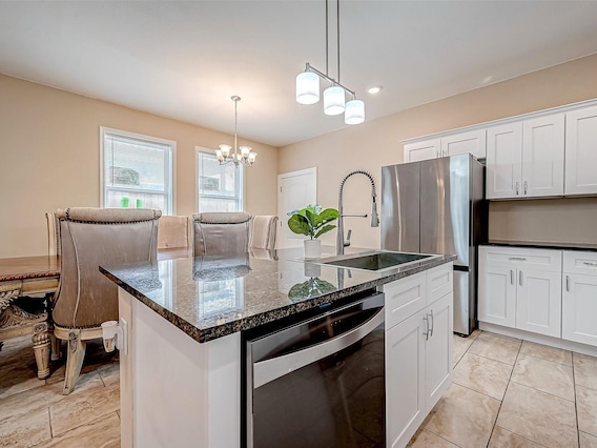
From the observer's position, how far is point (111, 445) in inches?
55.0

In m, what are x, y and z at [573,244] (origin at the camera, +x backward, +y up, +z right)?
(-2.62, -0.19, 2.57)

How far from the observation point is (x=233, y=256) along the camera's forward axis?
70.6 inches

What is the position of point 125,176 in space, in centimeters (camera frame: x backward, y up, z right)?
(-380, 66, -238)

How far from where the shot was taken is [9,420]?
1.57 meters

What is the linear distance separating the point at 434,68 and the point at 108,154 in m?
4.02

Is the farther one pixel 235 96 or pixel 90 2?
pixel 235 96

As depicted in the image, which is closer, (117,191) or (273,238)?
(273,238)

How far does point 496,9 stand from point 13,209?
4.87 m

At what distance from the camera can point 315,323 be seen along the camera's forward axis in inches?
30.9

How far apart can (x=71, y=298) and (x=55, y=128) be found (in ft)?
8.38

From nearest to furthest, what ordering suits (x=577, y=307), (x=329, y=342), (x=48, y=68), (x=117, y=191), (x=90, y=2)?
(x=329, y=342)
(x=90, y=2)
(x=577, y=307)
(x=48, y=68)
(x=117, y=191)

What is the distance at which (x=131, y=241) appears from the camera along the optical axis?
1.89m

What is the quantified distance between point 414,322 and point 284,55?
2.51 meters

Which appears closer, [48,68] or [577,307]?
[577,307]

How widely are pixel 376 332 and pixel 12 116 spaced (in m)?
4.20

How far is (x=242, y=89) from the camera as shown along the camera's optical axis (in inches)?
129

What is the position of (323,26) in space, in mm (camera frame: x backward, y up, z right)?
(-2224, 1575, 195)

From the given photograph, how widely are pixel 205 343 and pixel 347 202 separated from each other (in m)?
4.14

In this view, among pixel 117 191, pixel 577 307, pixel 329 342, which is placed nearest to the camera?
pixel 329 342

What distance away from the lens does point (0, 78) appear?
9.54 feet

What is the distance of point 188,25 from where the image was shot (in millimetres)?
2228

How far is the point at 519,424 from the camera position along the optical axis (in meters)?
1.56
